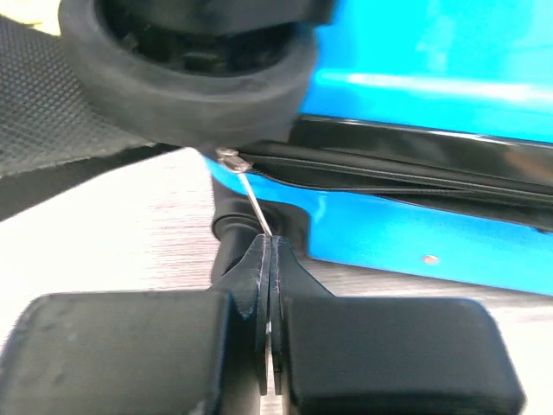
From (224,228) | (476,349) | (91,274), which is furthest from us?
(91,274)

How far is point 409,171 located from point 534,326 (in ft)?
0.576

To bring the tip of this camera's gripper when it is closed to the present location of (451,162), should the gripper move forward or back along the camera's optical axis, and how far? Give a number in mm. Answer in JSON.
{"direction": "back", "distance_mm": 28}

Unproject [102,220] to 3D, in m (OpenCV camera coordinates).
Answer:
(-0.152, 0.011, 0.292)

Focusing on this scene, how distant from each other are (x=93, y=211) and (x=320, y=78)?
0.860 ft

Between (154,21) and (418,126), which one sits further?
(418,126)

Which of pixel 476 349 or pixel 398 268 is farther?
pixel 398 268

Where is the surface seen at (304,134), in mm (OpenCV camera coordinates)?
(10, -27, 126)

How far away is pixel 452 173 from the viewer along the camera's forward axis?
126mm

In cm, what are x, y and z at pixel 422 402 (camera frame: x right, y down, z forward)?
(1.2, 1.7, 2.9)

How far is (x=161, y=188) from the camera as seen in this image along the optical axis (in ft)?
1.023

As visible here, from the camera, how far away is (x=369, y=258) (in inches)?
8.43

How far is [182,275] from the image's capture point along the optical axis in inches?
10.05

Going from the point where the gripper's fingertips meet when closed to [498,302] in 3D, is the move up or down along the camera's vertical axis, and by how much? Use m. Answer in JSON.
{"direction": "down", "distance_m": 0.048}

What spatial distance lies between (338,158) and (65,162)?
9.4cm

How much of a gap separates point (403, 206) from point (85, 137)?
0.137 meters

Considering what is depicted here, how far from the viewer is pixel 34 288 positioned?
0.255m

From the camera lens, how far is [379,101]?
0.368 ft

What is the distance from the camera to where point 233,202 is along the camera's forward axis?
195mm

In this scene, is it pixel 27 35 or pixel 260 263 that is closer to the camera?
pixel 27 35

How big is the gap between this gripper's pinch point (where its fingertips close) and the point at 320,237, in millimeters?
61

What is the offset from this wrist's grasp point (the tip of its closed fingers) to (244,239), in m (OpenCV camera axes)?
(-0.016, 0.001, 0.045)

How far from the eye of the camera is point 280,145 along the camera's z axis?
0.435ft

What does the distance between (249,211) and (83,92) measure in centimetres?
13.5

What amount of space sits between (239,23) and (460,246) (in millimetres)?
170

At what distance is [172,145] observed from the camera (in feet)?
0.231

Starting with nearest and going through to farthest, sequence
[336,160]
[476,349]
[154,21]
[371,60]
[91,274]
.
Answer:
[476,349], [154,21], [371,60], [336,160], [91,274]
